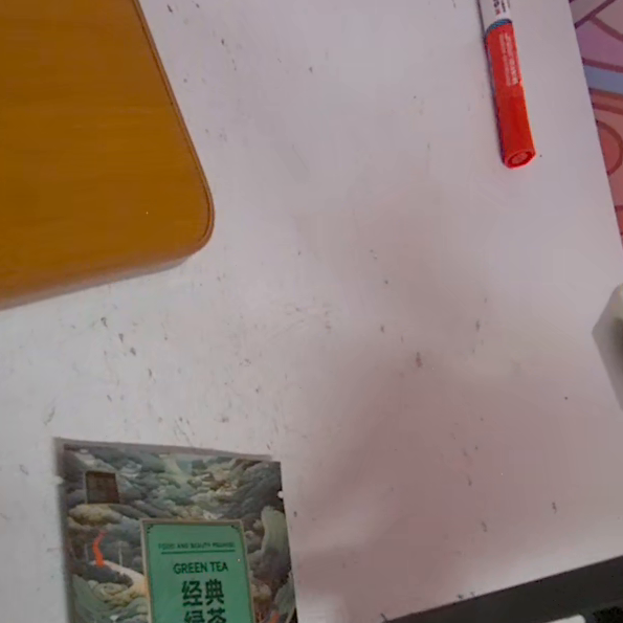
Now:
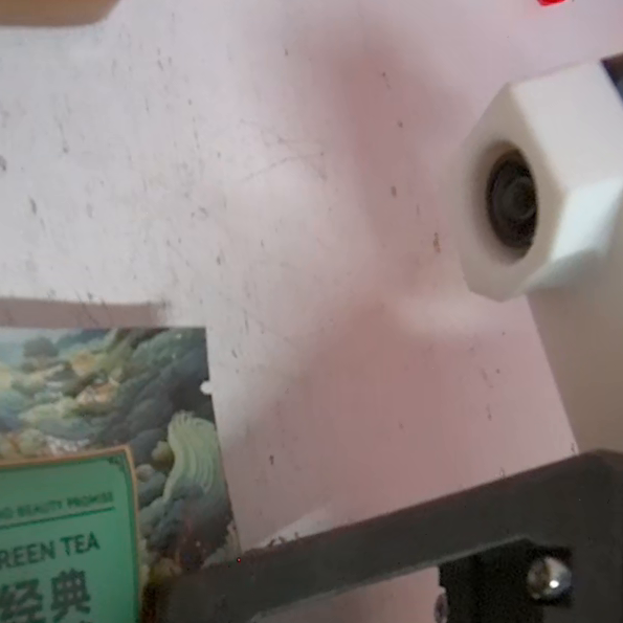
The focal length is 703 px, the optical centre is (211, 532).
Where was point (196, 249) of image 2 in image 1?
[242, 384]
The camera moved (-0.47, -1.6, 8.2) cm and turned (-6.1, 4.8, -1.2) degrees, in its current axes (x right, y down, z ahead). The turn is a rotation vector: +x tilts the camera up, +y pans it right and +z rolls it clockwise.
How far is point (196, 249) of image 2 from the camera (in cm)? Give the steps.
In image 1: (242, 384)
Lens distortion: small, but non-square pixels can throw off triangulation
Depth: about 14.2 cm
